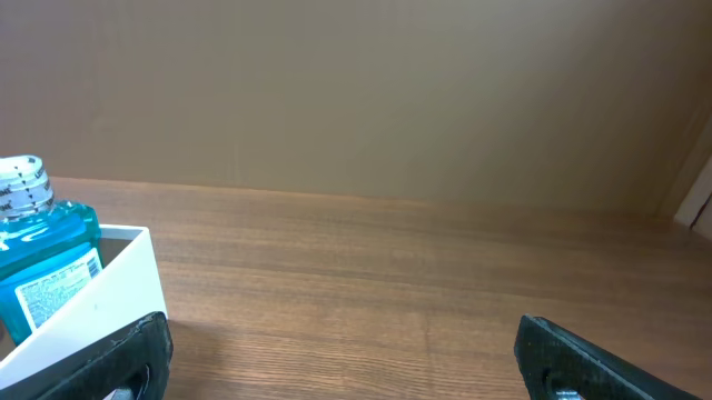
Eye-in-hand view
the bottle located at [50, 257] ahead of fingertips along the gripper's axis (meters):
0.136
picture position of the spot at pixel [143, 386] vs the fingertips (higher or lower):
lower
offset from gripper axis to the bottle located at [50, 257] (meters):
left 0.211, down 0.069
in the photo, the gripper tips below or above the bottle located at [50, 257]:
below
